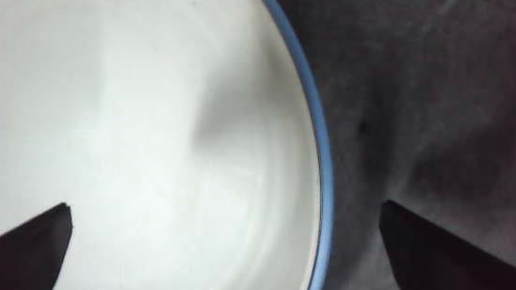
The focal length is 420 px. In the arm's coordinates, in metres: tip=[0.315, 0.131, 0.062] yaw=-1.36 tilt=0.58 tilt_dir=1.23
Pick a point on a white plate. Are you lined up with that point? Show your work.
White plate: at (107, 72)
Going straight down, the gripper lands at: (261, 196)
Gap right in the picture ≈ -0.068 m
Gap up in the picture ≈ 0.042 m
Picture right, in the arm's axes = (cos(yaw), sin(yaw)) = (cos(-1.36), sin(-1.36)) = (0.209, -0.978)
Picture up, in the arm's axes = (-sin(yaw), cos(yaw)) = (0.978, 0.209)
Move = gap right · picture right + gap up · picture up = -0.068 · (0.209, -0.978) + 0.042 · (0.978, 0.209) = (0.027, 0.075) m
Target = tip + move = (0.315, 0.131) + (0.027, 0.075) = (0.342, 0.206) m
Length of the move = √(0.027² + 0.075²) = 0.080 m
Lined up (within 0.02 m)? 0.080 ≥ 0.02, so no
